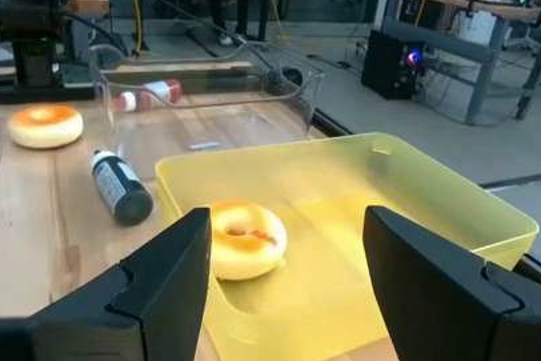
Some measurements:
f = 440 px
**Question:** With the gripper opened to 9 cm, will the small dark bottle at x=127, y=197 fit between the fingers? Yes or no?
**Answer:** Yes

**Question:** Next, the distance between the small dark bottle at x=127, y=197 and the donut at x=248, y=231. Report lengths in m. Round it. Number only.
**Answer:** 0.11

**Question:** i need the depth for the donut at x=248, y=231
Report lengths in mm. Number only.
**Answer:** 358

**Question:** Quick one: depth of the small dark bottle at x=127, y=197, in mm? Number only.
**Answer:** 372

